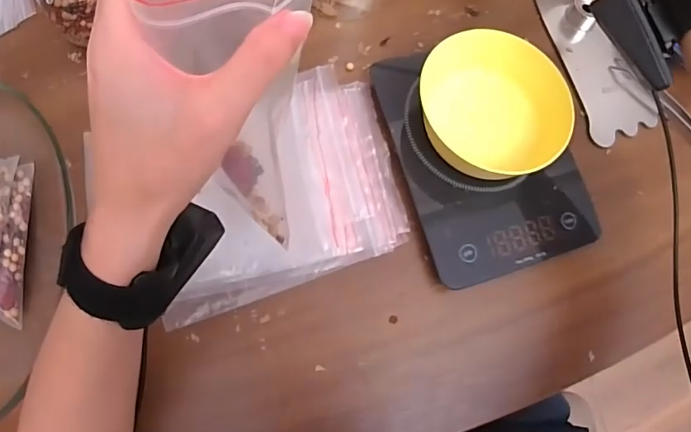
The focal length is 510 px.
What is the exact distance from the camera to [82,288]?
21.2cm

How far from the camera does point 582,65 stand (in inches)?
17.31

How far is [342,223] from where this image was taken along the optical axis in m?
0.366

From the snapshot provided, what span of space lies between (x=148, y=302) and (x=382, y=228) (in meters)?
0.189

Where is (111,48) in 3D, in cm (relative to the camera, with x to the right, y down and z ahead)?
(-9.4, -6.6, 18.0)

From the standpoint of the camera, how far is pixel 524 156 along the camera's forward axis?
37.3 cm

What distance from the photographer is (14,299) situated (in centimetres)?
32.2

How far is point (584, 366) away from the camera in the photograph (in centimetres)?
36.7

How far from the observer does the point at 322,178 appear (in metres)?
0.364

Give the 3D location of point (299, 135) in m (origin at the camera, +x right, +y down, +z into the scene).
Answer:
(-0.034, -0.059, 0.366)

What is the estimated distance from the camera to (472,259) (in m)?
0.365

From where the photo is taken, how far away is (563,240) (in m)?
0.377

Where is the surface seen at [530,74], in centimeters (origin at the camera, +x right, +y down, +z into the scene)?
(14.3, -10.9, 36.4)
